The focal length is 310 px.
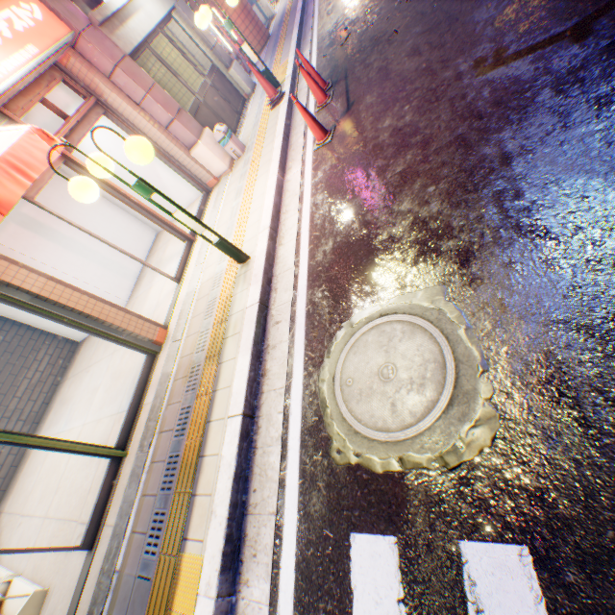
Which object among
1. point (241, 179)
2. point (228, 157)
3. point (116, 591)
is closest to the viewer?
point (116, 591)

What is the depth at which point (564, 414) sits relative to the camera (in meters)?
1.70

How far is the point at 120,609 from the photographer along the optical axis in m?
2.96

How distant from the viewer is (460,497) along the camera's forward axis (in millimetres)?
1829

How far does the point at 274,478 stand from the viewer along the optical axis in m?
2.75

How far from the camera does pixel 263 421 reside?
10.3ft

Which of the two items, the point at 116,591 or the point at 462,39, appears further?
the point at 462,39

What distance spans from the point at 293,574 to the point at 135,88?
25.7ft

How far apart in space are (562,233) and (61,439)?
556cm

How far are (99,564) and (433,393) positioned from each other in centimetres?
425

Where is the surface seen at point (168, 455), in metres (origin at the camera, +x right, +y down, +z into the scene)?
(-1.63, 1.75, 3.62)

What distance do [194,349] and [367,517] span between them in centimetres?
317

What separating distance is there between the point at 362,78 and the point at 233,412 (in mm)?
5809

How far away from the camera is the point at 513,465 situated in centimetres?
174

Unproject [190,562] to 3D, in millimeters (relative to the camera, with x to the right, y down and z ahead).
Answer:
(-1009, 2205, 2658)

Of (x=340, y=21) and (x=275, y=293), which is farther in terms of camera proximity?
(x=340, y=21)

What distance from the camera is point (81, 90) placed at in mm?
5668

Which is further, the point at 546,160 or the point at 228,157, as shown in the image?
the point at 228,157

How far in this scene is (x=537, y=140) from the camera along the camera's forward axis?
258cm

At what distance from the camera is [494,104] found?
3084 mm

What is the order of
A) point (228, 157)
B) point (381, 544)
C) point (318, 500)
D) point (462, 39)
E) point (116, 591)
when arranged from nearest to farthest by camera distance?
1. point (381, 544)
2. point (318, 500)
3. point (116, 591)
4. point (462, 39)
5. point (228, 157)

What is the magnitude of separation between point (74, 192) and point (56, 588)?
192 inches

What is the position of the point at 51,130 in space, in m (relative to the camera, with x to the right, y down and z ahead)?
(-5.65, -3.91, 6.79)
